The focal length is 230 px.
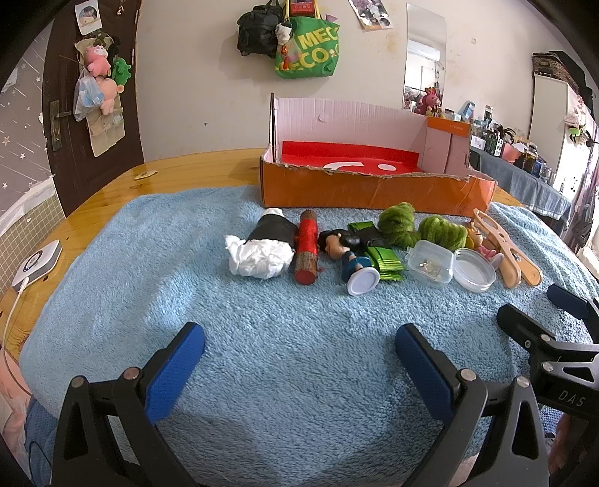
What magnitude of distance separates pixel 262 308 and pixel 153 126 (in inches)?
55.20

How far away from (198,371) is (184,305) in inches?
1.54

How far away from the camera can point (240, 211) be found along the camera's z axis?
0.19 metres

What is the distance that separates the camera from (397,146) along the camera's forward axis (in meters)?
0.38

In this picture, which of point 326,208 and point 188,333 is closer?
point 188,333

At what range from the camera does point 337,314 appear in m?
0.12

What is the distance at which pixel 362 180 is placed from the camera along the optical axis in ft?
0.64

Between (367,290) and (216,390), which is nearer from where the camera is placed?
(216,390)

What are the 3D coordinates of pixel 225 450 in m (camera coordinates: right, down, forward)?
(-0.028, 0.073, 0.061)

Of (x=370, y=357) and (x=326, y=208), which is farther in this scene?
(x=326, y=208)

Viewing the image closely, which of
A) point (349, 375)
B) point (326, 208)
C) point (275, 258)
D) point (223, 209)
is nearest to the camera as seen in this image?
point (349, 375)

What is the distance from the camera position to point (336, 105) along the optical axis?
0.34m

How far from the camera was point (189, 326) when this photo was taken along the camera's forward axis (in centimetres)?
9.0

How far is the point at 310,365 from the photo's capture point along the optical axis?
3.70 inches

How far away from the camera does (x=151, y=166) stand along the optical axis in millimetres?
352

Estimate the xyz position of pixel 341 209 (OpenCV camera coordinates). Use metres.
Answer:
(0.039, -0.048, 0.215)

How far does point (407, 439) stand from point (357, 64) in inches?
50.90

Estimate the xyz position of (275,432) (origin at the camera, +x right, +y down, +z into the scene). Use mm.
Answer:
(-9, 67, 70)

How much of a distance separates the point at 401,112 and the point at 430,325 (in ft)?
1.27

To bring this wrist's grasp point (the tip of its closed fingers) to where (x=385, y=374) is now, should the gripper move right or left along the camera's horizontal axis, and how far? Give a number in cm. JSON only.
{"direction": "right", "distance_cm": 3.9}

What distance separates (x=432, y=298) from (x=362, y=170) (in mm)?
253

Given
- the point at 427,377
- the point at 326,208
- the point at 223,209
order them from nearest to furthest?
the point at 427,377
the point at 223,209
the point at 326,208

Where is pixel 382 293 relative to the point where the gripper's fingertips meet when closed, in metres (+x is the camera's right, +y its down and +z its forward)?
(0.050, -0.014, 0.000)

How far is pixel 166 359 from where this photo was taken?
0.220 feet

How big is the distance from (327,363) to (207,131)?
1.28 metres

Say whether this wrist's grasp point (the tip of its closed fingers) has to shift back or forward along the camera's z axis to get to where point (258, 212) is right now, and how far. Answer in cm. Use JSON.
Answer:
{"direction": "forward", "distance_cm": 6.2}

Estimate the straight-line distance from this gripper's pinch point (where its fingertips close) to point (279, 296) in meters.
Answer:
0.02
